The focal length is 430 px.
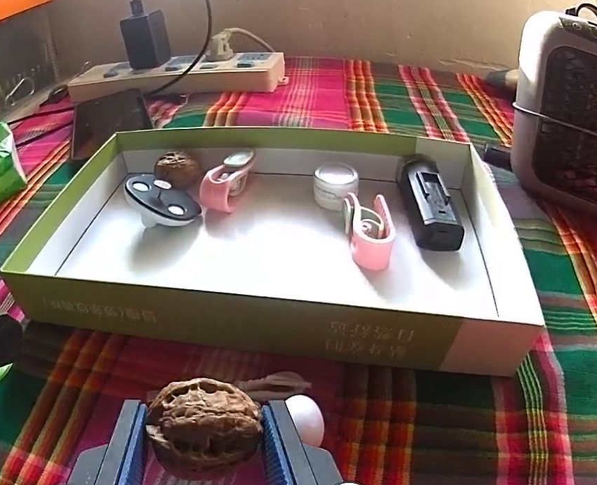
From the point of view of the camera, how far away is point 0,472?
124 mm

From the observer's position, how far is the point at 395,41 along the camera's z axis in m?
0.529

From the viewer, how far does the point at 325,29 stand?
53.3 cm

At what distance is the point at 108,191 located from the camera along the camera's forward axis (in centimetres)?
26.7

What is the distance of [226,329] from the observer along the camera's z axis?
16.8 cm

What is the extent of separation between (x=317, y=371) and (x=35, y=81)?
601mm

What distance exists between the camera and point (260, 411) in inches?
4.29

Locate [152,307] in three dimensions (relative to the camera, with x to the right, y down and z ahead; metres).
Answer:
(-0.059, 0.026, 0.165)

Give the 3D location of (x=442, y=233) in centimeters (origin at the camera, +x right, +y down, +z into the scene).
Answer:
(7.7, -0.6, 22.0)

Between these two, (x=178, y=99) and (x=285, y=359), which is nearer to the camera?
(x=285, y=359)

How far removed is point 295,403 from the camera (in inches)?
5.35

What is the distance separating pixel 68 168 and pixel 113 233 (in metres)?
0.124

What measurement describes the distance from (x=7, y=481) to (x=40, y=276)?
0.301 feet

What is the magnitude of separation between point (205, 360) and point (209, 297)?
0.034 metres

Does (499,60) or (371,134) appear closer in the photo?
(371,134)

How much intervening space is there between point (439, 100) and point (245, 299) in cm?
36.2

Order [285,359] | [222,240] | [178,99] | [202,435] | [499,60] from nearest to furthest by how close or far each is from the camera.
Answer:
[202,435], [285,359], [222,240], [178,99], [499,60]

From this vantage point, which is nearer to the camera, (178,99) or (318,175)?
(318,175)

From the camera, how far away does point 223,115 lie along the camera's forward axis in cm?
36.7

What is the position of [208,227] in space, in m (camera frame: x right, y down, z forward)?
(-0.051, -0.009, 0.244)

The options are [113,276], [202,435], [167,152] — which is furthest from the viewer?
[167,152]

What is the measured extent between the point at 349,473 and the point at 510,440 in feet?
0.229

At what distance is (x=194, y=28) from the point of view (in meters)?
0.548
